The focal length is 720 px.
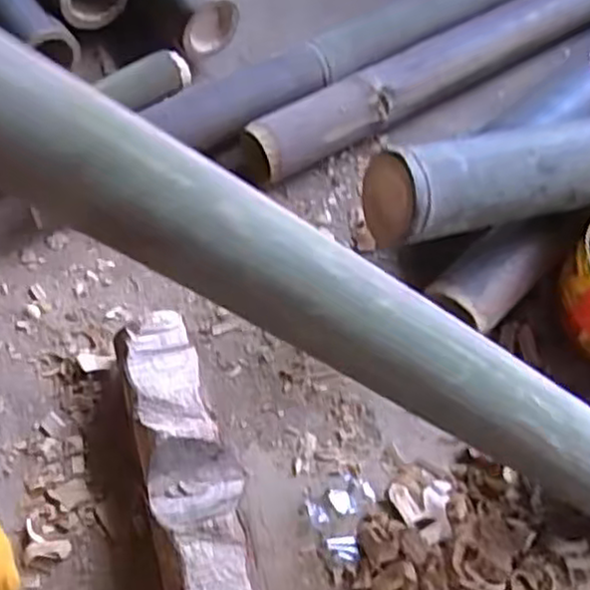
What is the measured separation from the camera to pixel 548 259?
636mm

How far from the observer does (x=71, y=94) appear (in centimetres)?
30.8

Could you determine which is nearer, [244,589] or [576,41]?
[244,589]

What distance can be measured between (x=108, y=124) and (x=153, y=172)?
3.0 cm

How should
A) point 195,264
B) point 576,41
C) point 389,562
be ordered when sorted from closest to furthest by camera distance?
point 195,264 < point 389,562 < point 576,41

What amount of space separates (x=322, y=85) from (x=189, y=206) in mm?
413

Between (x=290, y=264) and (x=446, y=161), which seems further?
(x=446, y=161)

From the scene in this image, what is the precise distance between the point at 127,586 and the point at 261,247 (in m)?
0.316

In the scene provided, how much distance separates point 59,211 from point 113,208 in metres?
0.026

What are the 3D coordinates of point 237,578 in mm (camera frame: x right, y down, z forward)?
(-40, 187, 489)

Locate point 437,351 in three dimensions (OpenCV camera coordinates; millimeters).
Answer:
(76, 30, 417)

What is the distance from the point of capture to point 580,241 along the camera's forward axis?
613mm

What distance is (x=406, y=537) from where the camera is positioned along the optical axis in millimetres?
540

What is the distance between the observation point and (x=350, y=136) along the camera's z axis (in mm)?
707

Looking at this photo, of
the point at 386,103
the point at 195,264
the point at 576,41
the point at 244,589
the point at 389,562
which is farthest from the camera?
the point at 576,41

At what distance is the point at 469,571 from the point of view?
1.822ft

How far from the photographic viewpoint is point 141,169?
1.060 ft

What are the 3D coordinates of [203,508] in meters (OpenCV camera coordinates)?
(-0.066, 0.151, 0.517)

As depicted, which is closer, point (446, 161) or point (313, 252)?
point (313, 252)

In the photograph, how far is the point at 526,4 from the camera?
765 mm

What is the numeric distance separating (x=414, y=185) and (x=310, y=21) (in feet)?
1.331

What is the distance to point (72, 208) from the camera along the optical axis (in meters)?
0.322

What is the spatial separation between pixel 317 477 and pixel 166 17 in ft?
1.529
